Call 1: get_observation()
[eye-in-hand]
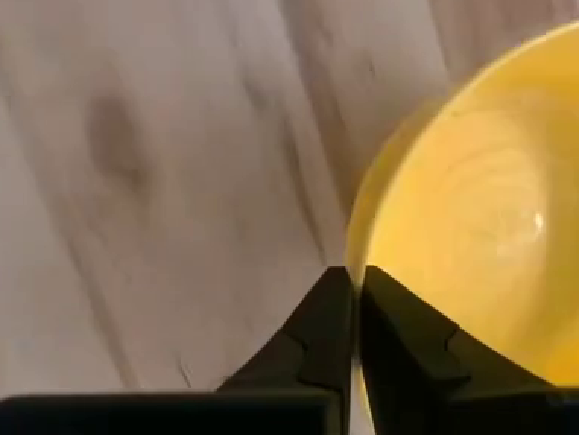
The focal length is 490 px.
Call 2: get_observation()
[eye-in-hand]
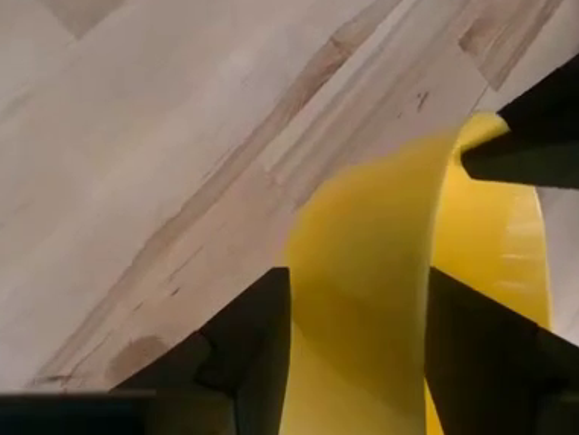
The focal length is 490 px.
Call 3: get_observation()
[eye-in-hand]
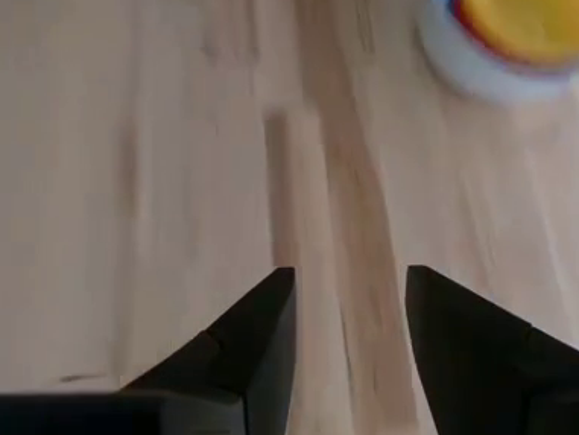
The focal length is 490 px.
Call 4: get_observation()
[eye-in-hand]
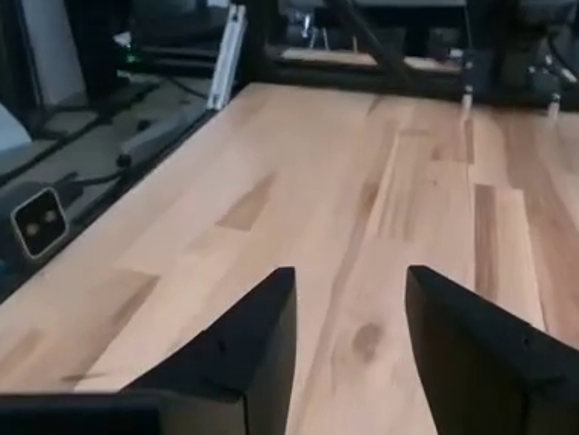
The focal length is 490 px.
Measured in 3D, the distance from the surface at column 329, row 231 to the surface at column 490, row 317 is 33.7 cm.
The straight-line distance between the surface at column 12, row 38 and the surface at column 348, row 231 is 233.3 cm.
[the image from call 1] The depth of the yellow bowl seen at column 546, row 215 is 15.1 cm.
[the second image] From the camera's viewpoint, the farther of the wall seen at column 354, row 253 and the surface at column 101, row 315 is the surface at column 101, row 315.
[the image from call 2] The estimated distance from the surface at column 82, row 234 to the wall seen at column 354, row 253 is 15.5 cm.
